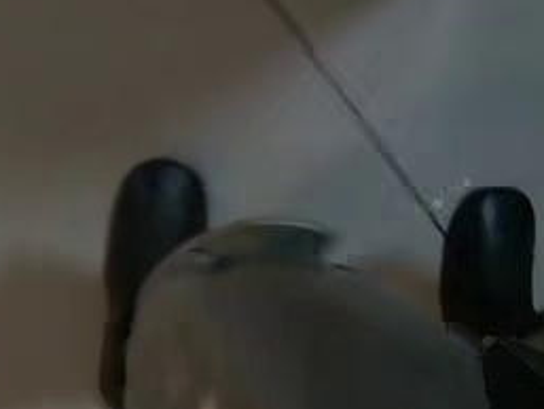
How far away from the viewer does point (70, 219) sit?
578 millimetres

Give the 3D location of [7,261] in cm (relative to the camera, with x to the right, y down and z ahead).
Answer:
(-18.2, 3.9, 57.2)

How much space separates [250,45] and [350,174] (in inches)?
4.47

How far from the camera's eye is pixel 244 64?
59.1cm

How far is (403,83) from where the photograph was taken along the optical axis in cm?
61.8

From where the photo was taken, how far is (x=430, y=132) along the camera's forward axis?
0.626 meters

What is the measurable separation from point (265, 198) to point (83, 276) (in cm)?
13.9

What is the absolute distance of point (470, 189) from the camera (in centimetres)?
64.0

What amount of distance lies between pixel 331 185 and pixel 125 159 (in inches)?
5.72

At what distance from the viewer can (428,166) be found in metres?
0.630

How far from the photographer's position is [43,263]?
57.7cm

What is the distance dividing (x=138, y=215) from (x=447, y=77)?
236 mm

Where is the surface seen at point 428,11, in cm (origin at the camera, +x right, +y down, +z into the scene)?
(10.6, -13.0, 61.5)

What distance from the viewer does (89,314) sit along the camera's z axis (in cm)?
58.8

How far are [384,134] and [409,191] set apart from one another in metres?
0.045

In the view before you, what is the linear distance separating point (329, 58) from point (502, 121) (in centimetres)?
13.4

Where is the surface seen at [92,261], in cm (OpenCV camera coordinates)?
(-12.6, 4.0, 58.6)

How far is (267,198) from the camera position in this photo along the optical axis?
606 millimetres
